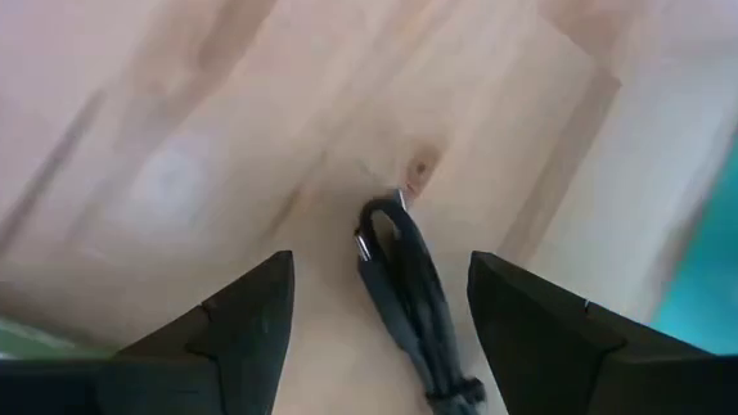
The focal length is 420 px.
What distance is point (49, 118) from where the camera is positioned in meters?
0.099

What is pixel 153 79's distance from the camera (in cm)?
10.6

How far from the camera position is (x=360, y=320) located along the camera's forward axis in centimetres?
12.2

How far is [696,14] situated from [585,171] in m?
0.076

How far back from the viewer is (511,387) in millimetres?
89

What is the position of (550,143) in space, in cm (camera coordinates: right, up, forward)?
(6.0, 2.1, 14.0)

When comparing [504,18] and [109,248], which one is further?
[504,18]

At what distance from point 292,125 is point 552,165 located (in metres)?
0.085

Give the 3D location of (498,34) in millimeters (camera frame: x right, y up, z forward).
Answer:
(41, 55, 134)

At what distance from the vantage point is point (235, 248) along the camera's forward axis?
11.2 centimetres

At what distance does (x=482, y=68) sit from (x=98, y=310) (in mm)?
129

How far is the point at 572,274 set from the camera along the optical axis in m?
0.143

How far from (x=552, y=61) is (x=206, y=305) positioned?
0.129 m

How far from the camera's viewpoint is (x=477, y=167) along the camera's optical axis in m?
0.132

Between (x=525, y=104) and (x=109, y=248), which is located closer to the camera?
(x=109, y=248)

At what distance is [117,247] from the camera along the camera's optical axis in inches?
4.08
